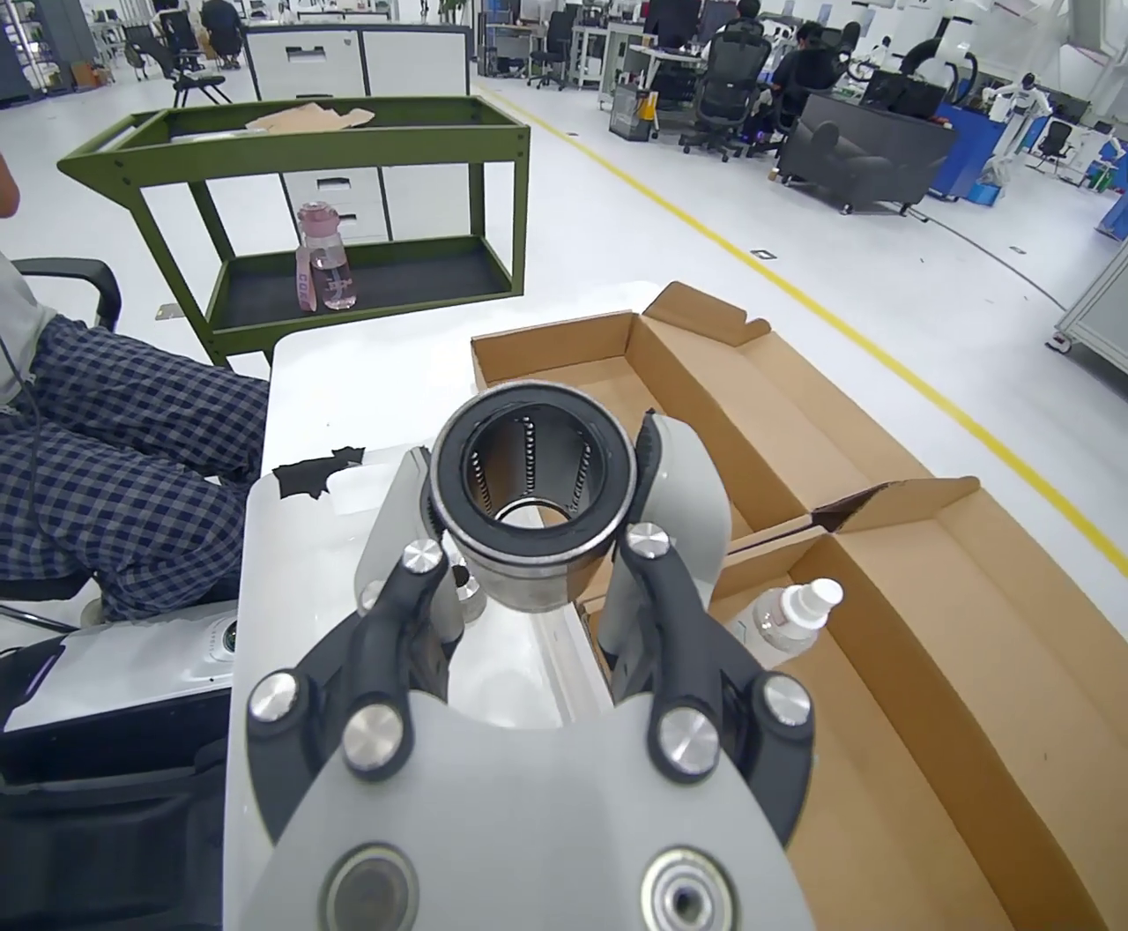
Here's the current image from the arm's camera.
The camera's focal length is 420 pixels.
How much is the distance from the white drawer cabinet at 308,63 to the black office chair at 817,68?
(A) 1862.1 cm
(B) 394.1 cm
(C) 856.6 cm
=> B
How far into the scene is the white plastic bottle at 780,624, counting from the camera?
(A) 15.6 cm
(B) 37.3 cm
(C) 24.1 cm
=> C
